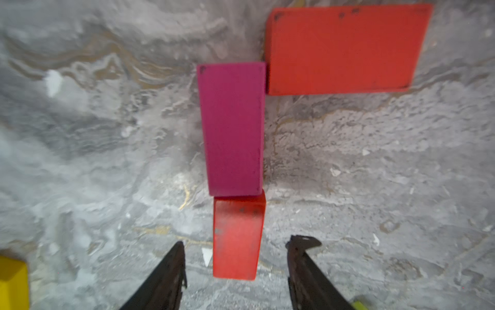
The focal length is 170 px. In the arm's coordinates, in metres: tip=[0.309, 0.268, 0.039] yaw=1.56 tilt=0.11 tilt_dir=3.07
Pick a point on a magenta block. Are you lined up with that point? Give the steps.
Magenta block: at (233, 128)
Where the gripper would land: (238, 240)
Error right in the image ≈ -0.003 m
Error up in the image ≈ 0.063 m
Image right, in the arm's axes = (cos(yaw), sin(yaw)) = (cos(1.56), sin(1.56)) = (0.011, 1.000)
Image up, in the arm's axes = (-sin(yaw), cos(yaw)) = (-1.000, 0.011)
Move = error right × image right + error up × image up = -0.003 × (0.011, 1.000) + 0.063 × (-1.000, 0.011) = (-0.063, -0.002) m
Goal = tip + move = (0.309, 0.268) + (-0.063, -0.002) = (0.246, 0.266) m
Distance to move = √((-0.063)² + (-0.002)²) = 0.063 m
Lined up (within 0.02 m)? 0.063 ≥ 0.02, so no
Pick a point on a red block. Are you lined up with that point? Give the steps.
Red block: at (345, 49)
Where the gripper would land: (238, 240)
Error right in the image ≈ 0.041 m
Error up in the image ≈ 0.093 m
Image right, in the arm's axes = (cos(yaw), sin(yaw)) = (cos(1.56), sin(1.56)) = (0.011, 1.000)
Image up, in the arm's axes = (-sin(yaw), cos(yaw)) = (-1.000, 0.011)
Move = error right × image right + error up × image up = 0.041 × (0.011, 1.000) + 0.093 × (-1.000, 0.011) = (-0.093, 0.042) m
Goal = tip + move = (0.309, 0.268) + (-0.093, 0.042) = (0.216, 0.310) m
Distance to move = √((-0.093)² + 0.042²) = 0.102 m
Lined up (within 0.02 m)? 0.102 ≥ 0.02, so no
